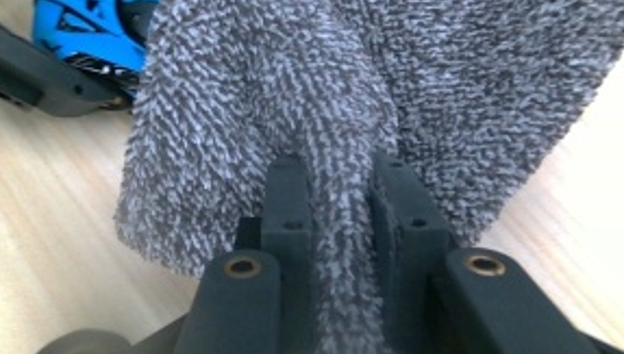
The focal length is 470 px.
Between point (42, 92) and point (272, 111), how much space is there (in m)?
0.08

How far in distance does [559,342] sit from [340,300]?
39 mm

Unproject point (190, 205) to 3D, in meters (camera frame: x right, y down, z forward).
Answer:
(-0.025, 0.006, 0.096)

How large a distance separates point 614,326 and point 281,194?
126 mm

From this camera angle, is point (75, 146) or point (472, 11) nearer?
point (472, 11)

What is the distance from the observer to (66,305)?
135 mm

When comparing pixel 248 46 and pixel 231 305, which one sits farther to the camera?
pixel 248 46

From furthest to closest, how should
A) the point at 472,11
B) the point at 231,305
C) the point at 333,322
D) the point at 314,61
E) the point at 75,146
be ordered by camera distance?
the point at 75,146, the point at 472,11, the point at 314,61, the point at 333,322, the point at 231,305

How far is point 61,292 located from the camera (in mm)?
136

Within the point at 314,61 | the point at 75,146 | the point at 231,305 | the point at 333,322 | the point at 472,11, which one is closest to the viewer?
the point at 231,305

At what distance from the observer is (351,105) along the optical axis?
10.5 cm

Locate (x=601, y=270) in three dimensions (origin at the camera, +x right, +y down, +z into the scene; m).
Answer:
(0.093, 0.030, 0.157)

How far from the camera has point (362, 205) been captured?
9.3 cm

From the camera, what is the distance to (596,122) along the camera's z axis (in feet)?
0.58

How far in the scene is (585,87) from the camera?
11.5 centimetres

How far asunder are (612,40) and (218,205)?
0.337 feet

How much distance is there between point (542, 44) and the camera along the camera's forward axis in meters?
0.12

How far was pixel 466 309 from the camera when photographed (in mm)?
63

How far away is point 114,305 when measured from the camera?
137 mm

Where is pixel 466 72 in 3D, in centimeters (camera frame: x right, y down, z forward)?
(4.0, -2.7, 12.3)

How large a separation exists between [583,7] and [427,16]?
0.04 metres

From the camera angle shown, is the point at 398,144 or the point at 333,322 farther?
the point at 398,144

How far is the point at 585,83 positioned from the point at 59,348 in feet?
0.40
